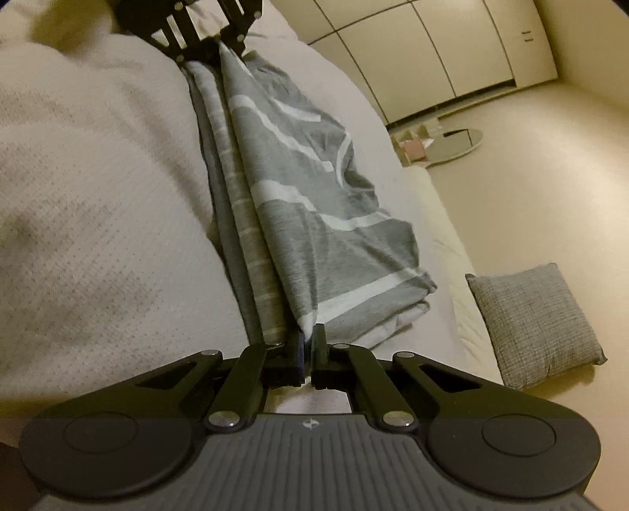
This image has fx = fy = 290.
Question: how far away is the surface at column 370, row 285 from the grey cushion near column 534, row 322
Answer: 66.8 cm

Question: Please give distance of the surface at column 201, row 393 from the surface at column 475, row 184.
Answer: 145.7 cm

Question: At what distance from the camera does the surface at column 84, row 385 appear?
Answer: 7.3 cm

